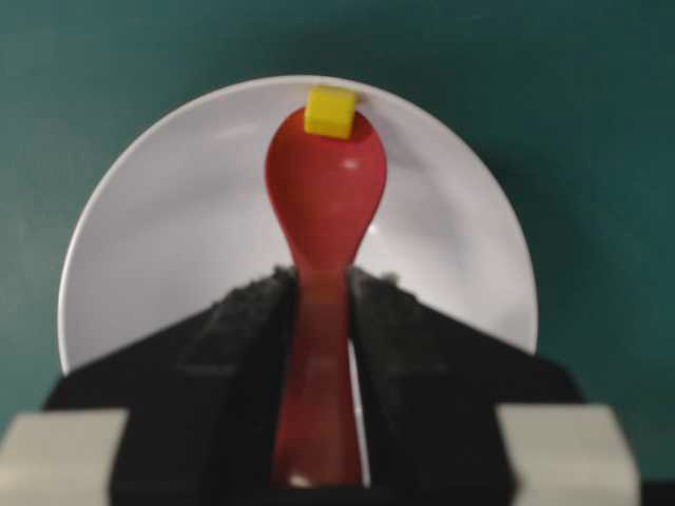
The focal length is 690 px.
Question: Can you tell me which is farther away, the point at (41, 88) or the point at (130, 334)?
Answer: I think the point at (41, 88).

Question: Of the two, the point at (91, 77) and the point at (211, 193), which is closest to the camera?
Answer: The point at (211, 193), I think.

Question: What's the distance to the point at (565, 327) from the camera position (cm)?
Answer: 27.7 cm from the camera.

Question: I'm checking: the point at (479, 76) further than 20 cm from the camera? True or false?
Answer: True.

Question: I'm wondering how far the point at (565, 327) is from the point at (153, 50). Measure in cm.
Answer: Just about 21.4 cm.

